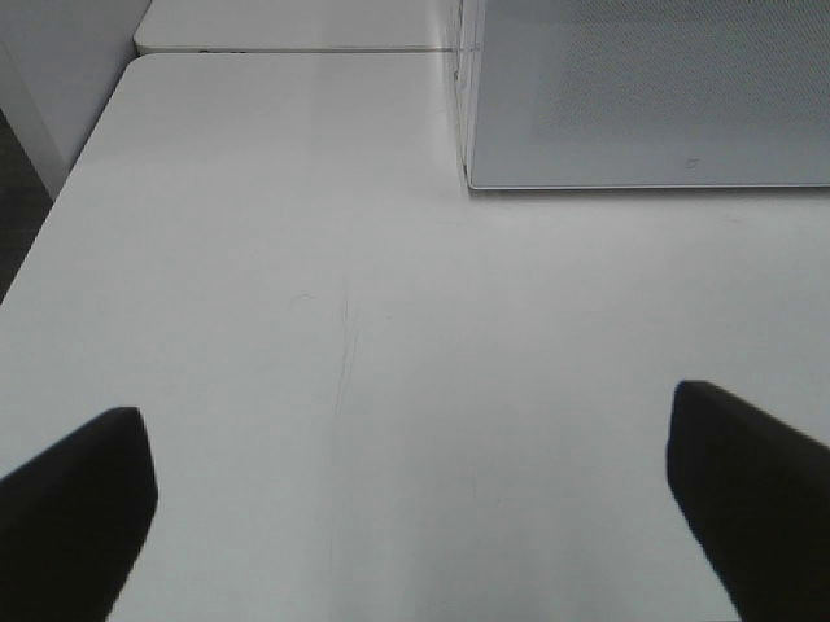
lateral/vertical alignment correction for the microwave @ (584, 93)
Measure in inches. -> right 5.1; up 1.4
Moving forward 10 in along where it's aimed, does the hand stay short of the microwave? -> Yes.
